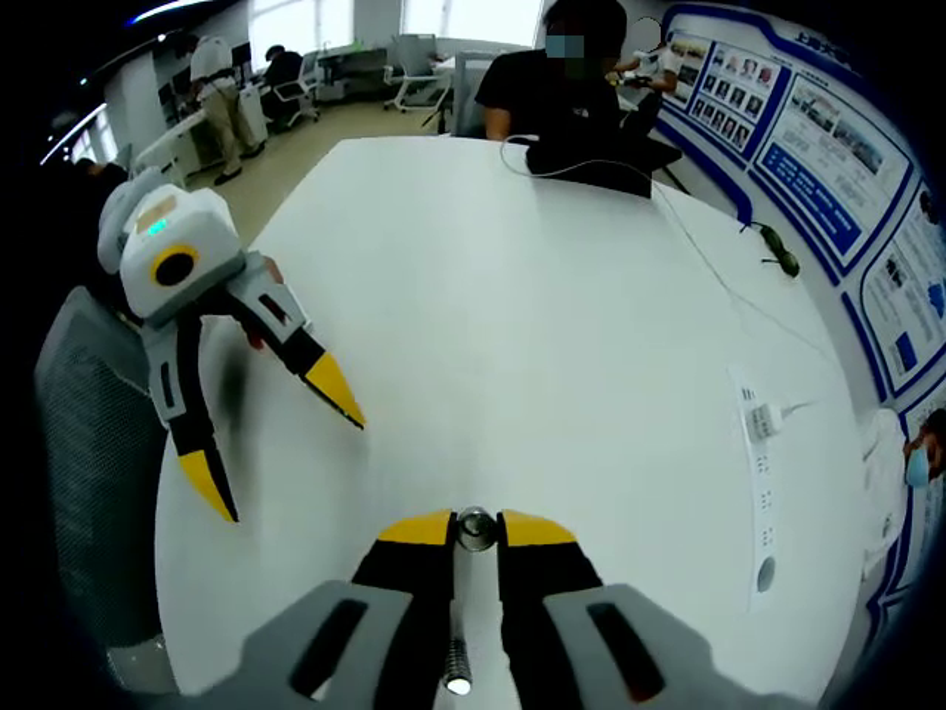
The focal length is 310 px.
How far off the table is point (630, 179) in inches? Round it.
1 in
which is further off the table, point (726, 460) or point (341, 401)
Point (341, 401)
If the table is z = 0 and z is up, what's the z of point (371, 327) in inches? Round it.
0 in
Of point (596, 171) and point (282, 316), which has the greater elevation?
Point (282, 316)
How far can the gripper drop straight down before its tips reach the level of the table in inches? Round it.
3 in
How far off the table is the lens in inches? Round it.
8 in
